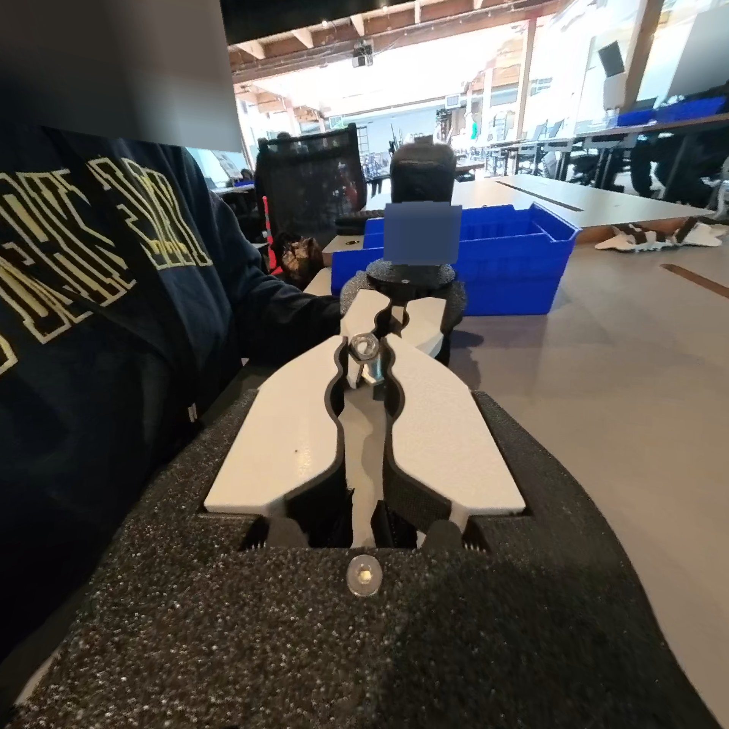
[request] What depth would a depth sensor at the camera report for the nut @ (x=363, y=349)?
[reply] 14.8 cm
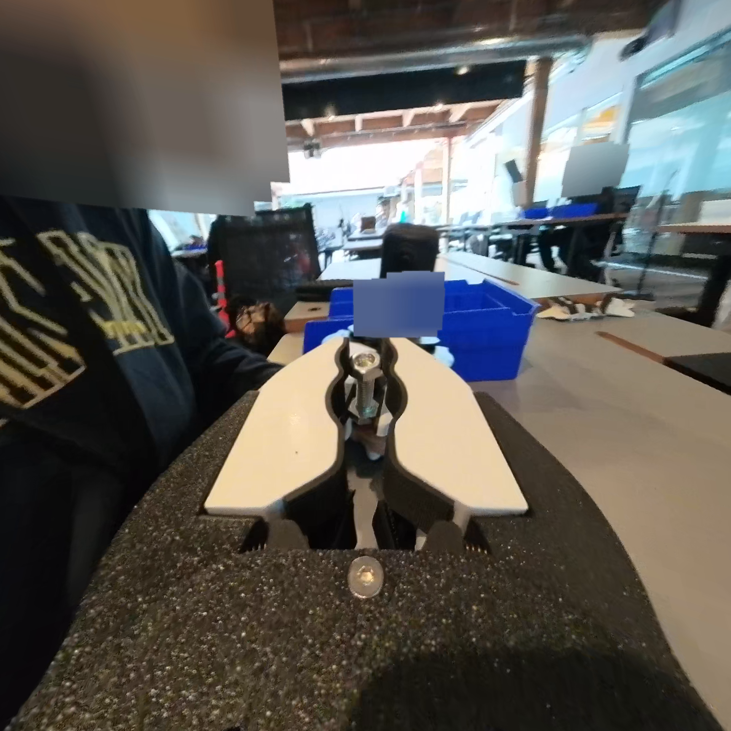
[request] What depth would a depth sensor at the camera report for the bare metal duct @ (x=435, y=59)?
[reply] 368.8 cm
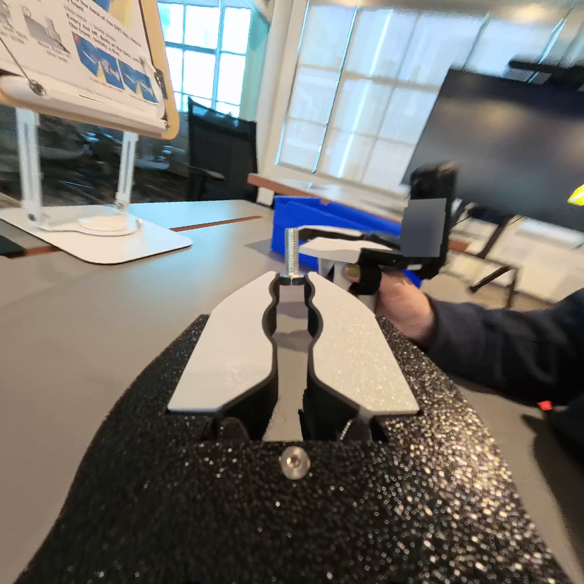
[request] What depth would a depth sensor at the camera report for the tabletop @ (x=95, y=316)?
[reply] 22.5 cm
